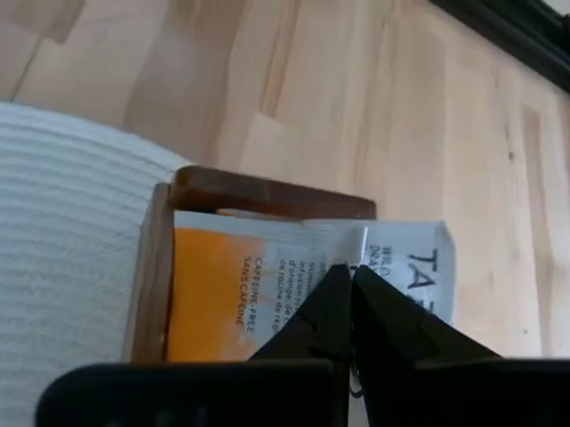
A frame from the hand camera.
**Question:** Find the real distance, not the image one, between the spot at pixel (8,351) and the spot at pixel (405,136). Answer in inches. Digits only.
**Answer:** 8.9

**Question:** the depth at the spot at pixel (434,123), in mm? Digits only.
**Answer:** 262

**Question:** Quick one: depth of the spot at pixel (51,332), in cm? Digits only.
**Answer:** 14.1

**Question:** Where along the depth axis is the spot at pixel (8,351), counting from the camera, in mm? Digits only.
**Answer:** 135

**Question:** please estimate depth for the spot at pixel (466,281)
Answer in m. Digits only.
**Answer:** 0.230

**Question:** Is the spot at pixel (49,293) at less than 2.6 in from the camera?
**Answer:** no

